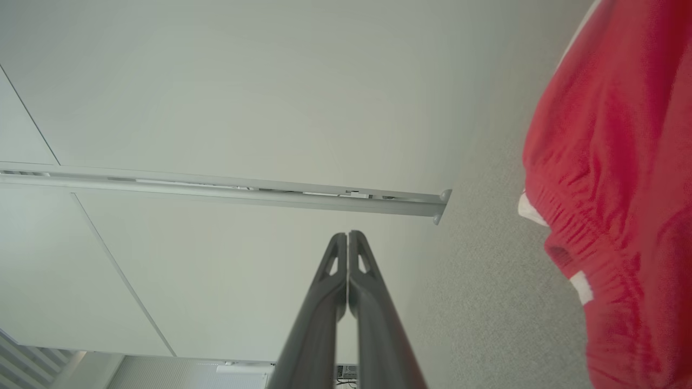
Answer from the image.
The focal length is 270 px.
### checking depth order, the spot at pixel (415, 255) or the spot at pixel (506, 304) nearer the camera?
Comparing the spot at pixel (415, 255) and the spot at pixel (506, 304), the smaller distance from the camera belongs to the spot at pixel (506, 304).

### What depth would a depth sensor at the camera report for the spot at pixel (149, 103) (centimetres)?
The distance from the camera to the spot at pixel (149, 103) is 59.4 cm.

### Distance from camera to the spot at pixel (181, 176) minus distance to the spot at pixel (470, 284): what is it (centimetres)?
The camera's distance to the spot at pixel (181, 176) is greater than its distance to the spot at pixel (470, 284) by 40.7 cm.

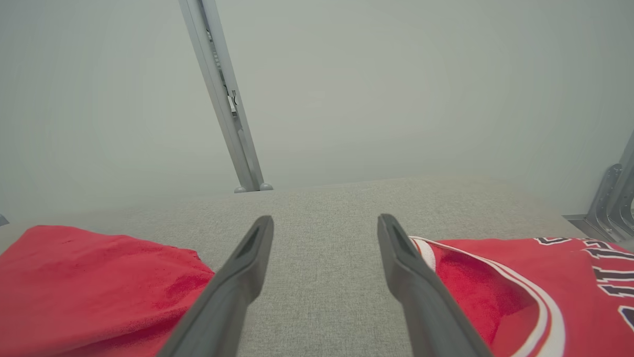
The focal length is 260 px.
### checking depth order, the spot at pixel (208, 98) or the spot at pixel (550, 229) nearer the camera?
Comparing the spot at pixel (208, 98) and the spot at pixel (550, 229), the smaller distance from the camera belongs to the spot at pixel (550, 229).

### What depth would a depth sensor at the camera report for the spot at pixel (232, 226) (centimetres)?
The distance from the camera to the spot at pixel (232, 226) is 35.7 cm.

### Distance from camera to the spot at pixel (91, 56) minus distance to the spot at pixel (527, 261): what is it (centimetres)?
The camera's distance to the spot at pixel (91, 56) is greater than its distance to the spot at pixel (527, 261) by 45.1 cm.

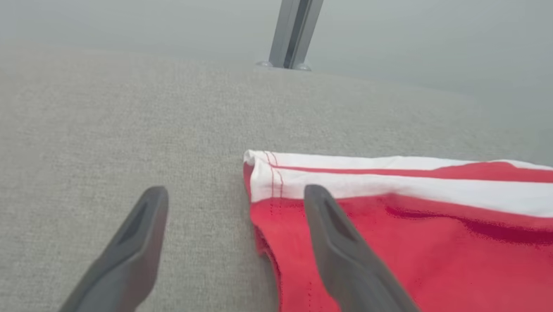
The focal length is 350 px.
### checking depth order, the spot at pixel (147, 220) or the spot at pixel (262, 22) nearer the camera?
Comparing the spot at pixel (147, 220) and the spot at pixel (262, 22), the smaller distance from the camera belongs to the spot at pixel (147, 220).

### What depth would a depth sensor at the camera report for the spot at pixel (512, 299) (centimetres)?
The distance from the camera to the spot at pixel (512, 299) is 18.2 cm.

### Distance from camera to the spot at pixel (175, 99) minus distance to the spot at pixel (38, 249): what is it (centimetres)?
The camera's distance to the spot at pixel (175, 99) is greater than its distance to the spot at pixel (38, 249) by 12.7 cm.

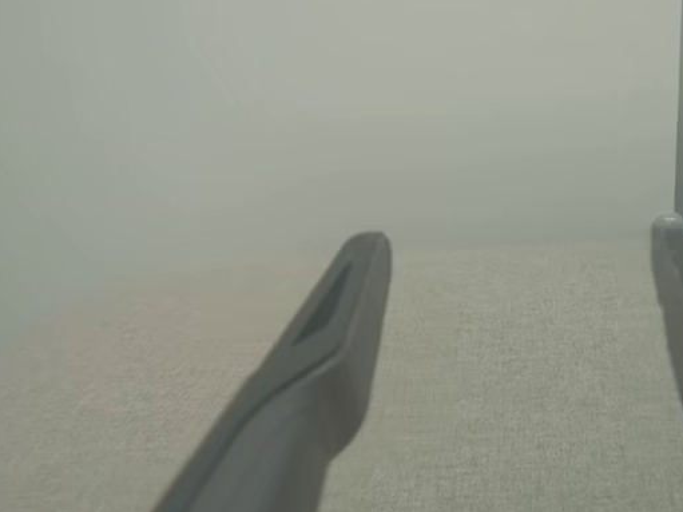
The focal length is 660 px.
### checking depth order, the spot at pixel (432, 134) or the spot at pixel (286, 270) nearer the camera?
Comparing the spot at pixel (432, 134) and the spot at pixel (286, 270), the smaller distance from the camera belongs to the spot at pixel (286, 270).

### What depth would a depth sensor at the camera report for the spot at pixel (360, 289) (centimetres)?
The distance from the camera to the spot at pixel (360, 289) is 9.1 cm.

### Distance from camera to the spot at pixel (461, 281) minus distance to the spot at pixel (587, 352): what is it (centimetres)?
The camera's distance to the spot at pixel (461, 281) is greater than its distance to the spot at pixel (587, 352) by 9.5 cm.

